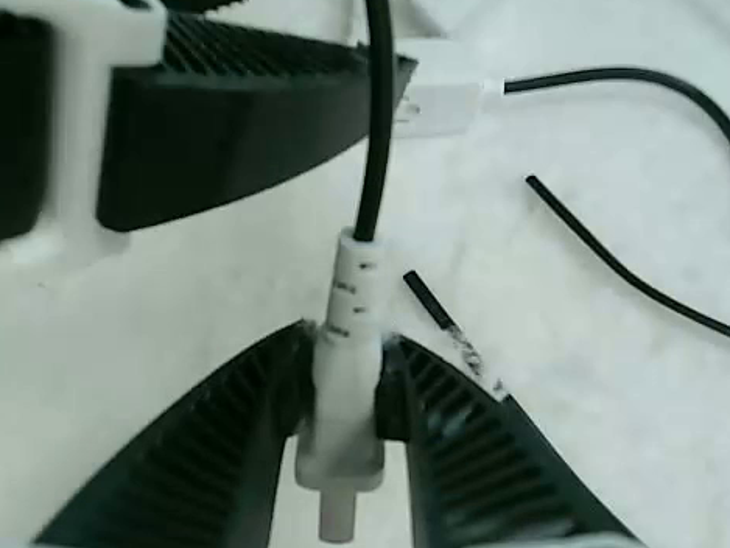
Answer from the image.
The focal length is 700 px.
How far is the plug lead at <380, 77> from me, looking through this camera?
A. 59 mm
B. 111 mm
B
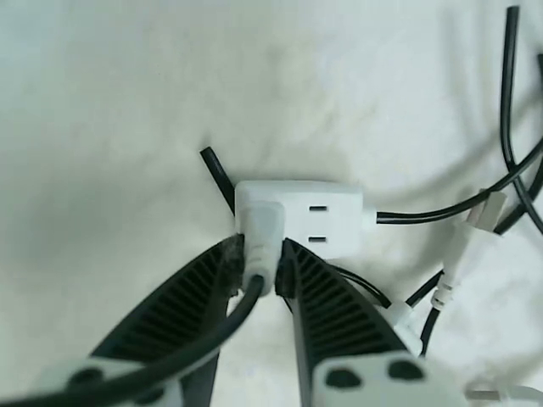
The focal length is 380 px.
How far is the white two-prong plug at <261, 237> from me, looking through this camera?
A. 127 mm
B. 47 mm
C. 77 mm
A
